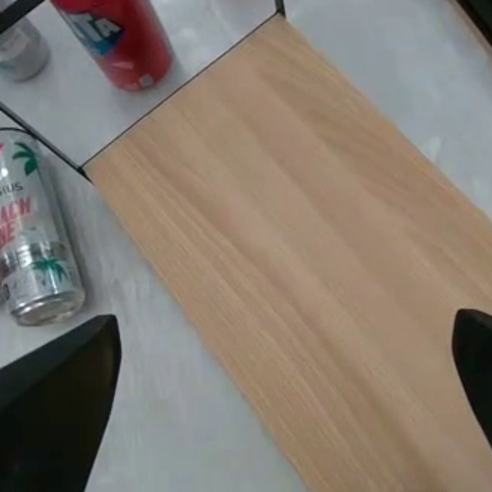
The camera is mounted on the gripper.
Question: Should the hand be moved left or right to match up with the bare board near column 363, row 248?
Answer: right

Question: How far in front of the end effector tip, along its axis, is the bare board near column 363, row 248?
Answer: 219 millimetres

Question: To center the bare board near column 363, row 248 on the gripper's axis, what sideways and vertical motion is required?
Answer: right: 75 millimetres / down: 53 millimetres

